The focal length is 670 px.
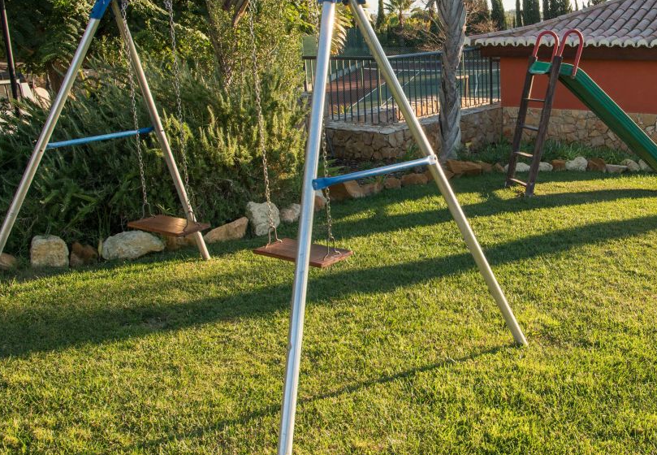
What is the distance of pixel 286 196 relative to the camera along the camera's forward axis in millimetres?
7211

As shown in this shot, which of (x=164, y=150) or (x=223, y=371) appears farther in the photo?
(x=164, y=150)

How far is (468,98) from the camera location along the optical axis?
38.2ft

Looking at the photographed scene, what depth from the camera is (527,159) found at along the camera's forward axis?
30.7ft

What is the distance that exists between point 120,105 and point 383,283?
3.66 meters

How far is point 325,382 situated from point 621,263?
9.49ft

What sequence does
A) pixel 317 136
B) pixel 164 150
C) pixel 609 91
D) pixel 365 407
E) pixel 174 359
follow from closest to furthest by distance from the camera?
pixel 317 136 → pixel 365 407 → pixel 174 359 → pixel 164 150 → pixel 609 91

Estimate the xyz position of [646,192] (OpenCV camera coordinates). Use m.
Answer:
(3.85, -0.41, 7.85)

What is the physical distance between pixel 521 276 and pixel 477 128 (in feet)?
20.8

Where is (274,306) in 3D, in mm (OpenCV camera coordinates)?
(-372, 553, 4842)

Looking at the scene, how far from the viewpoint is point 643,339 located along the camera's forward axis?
401 cm

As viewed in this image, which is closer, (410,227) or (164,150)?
(164,150)

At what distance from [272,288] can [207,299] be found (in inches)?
19.3

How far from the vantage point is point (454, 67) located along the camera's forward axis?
340 inches

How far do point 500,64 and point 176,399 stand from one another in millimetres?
9493

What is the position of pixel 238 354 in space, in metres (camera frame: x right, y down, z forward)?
(-0.53, 0.76, 4.15)

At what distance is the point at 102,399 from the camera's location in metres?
3.72

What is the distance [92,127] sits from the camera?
6861 millimetres

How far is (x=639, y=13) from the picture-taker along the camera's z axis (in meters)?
11.1

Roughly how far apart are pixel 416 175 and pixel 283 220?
7.35ft

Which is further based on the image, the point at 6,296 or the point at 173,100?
the point at 173,100

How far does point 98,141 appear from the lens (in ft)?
21.9

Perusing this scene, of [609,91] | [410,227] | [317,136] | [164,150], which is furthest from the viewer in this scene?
[609,91]
